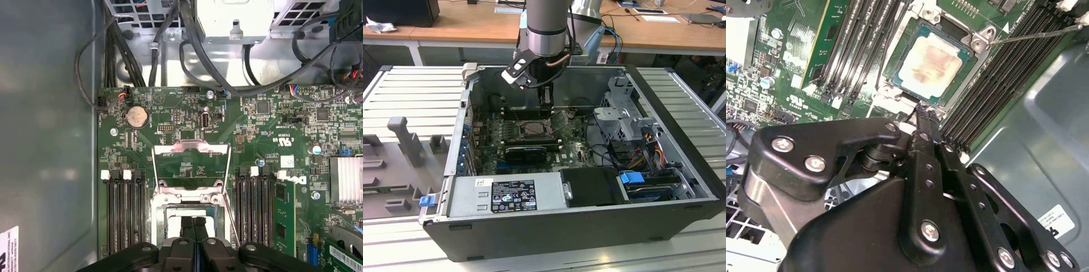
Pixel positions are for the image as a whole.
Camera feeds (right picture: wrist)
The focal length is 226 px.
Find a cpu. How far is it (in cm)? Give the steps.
Position in the image: (928, 63)
Opposite edges: (916, 93), (945, 40)
Apparent size = sqrt((945 - 916)**2 + (93 - 40)**2) = 60 px
Actual size ~ 4.9 cm
Depth = focal length * actual size / apparent size = 226 * 4.9 / 60 = 18.5 cm
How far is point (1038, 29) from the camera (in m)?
0.17
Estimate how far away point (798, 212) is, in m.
0.06
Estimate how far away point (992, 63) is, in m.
0.19
